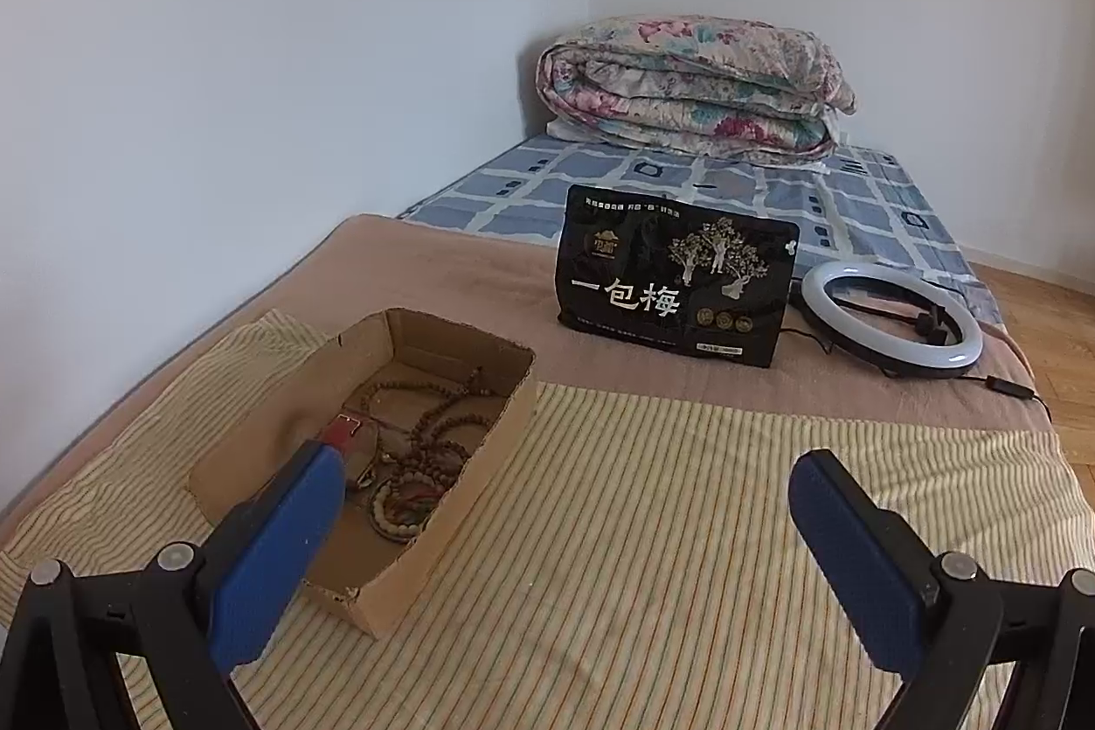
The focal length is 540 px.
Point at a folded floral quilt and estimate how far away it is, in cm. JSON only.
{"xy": [698, 87], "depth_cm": 114.5}
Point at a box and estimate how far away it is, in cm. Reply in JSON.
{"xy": [471, 468], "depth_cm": 34.2}
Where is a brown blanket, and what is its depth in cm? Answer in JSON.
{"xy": [427, 267], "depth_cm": 69.2}
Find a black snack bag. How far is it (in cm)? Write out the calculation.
Location: (676, 288)
Edge pixels: (556, 254), (787, 298)
Apparent size = sqrt((787 - 556)^2 + (298 - 254)^2) = 235 px
Real size: about 23.7 cm
Distance = focal length * real size / apparent size = 540 * 23.7 / 235 = 54.5 cm
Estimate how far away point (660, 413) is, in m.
0.46
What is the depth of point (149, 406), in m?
0.42
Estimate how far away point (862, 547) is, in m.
0.07
